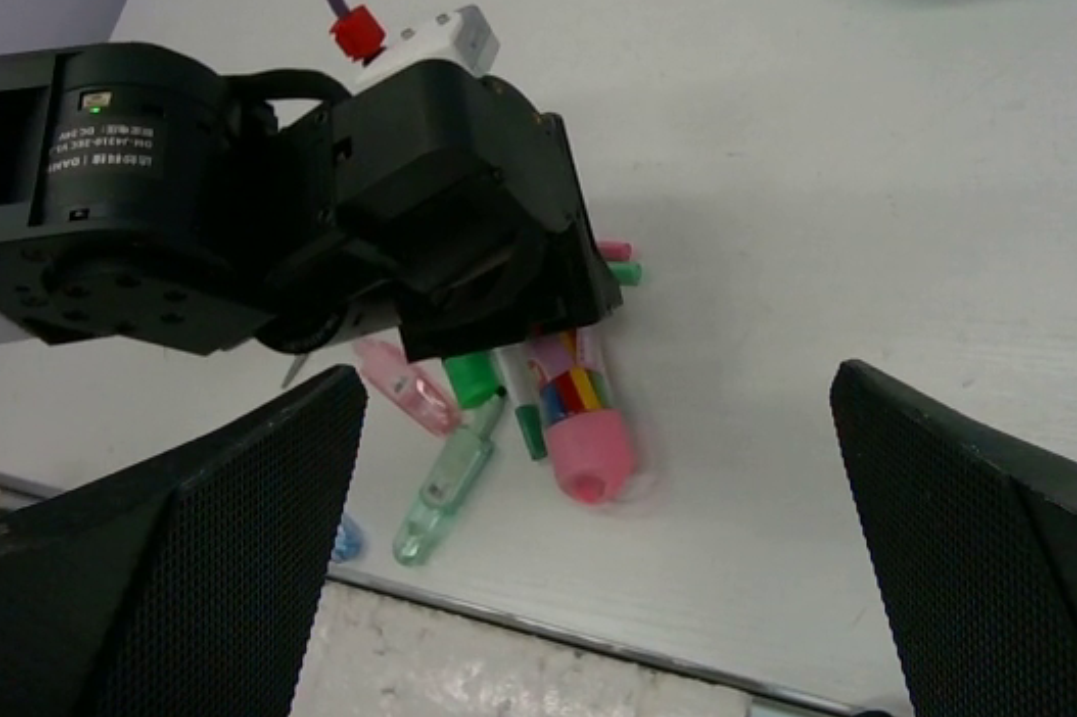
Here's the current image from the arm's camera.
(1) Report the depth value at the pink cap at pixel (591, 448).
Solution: 402 millimeters
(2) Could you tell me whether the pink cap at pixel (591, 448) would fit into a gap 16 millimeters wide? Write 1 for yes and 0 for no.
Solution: 0
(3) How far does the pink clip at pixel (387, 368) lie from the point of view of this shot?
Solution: 511 millimeters
